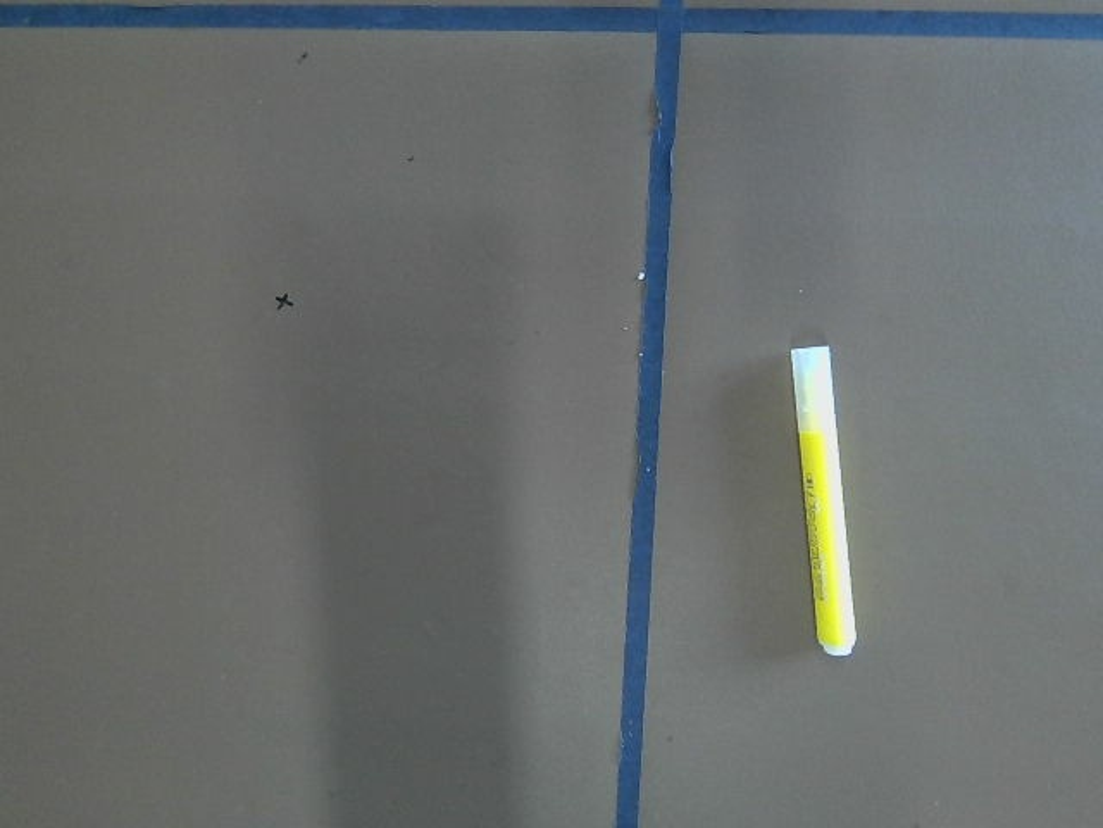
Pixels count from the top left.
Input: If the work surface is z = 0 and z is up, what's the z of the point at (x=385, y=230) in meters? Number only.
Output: 0.000
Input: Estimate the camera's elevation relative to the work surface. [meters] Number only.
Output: 0.351
